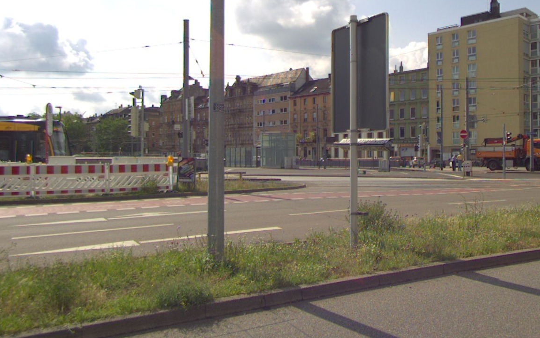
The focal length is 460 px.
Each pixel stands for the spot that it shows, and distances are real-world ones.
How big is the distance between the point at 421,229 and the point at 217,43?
4.62 m

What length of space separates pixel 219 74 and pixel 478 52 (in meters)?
78.3

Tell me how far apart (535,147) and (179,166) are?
42.9 m

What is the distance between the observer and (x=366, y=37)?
658 cm

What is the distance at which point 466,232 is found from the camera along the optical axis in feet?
24.2

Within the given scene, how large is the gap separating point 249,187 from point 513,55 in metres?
66.7

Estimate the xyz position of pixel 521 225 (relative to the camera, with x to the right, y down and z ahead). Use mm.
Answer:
(4581, 985, 8235)

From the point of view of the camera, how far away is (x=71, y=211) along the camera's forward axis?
455 inches

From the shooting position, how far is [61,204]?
42.7 feet

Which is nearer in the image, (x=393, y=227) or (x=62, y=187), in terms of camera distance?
(x=393, y=227)

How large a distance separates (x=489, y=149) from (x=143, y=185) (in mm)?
44475

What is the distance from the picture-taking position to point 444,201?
14076 millimetres

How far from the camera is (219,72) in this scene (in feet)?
18.3

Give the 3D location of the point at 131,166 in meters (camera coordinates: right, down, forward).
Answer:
(-4.73, -0.08, 16.12)

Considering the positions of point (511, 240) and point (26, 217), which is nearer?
point (511, 240)

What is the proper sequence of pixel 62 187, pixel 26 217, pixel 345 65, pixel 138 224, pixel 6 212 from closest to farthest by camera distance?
pixel 345 65 → pixel 138 224 → pixel 26 217 → pixel 6 212 → pixel 62 187

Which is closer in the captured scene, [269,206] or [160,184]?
[269,206]

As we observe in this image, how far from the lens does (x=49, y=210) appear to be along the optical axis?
38.6 feet

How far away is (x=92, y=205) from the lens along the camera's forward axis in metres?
12.7

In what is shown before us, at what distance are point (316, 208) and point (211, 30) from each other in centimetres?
736

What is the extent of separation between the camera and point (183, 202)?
1326cm

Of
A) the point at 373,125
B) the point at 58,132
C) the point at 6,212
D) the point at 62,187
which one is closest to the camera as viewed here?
the point at 373,125

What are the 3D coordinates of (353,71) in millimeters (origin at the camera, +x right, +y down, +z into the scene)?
(1246, -1390, 6734)
